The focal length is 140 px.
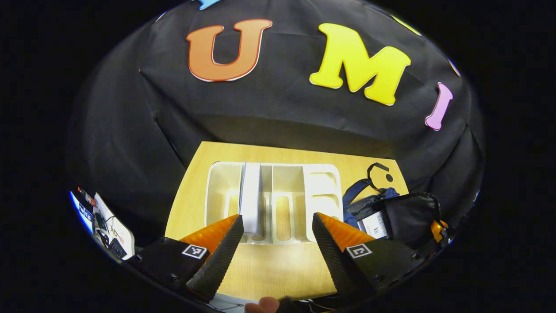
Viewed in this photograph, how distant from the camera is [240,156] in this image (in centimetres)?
55.3

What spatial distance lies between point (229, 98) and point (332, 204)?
0.47 meters

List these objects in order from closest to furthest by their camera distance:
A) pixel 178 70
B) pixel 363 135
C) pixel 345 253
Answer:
pixel 345 253, pixel 178 70, pixel 363 135

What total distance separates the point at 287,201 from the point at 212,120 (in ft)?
1.45

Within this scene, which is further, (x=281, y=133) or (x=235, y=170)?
(x=281, y=133)

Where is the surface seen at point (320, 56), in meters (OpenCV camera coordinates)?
(0.119, -0.314, 0.283)

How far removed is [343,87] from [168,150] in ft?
2.88

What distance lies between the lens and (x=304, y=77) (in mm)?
346

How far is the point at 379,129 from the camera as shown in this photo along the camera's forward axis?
460mm

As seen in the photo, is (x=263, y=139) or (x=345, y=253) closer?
(x=345, y=253)

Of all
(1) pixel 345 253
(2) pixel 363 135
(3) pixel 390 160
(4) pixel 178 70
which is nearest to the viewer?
(1) pixel 345 253

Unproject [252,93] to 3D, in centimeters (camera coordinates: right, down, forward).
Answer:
(-8.1, -22.8, 40.0)

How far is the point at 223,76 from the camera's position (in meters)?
0.35

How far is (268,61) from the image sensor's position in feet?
1.02

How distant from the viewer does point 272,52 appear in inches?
11.27

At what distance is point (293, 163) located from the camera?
56.3 centimetres

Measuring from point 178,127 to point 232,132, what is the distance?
0.970ft

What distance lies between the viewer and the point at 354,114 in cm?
43.4

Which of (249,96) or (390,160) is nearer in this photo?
(249,96)

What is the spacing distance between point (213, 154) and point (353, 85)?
0.59m

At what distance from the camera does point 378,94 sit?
34.0cm

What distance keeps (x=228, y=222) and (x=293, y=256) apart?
0.34 metres

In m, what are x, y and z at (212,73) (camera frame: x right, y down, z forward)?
(-0.206, -0.300, 0.337)
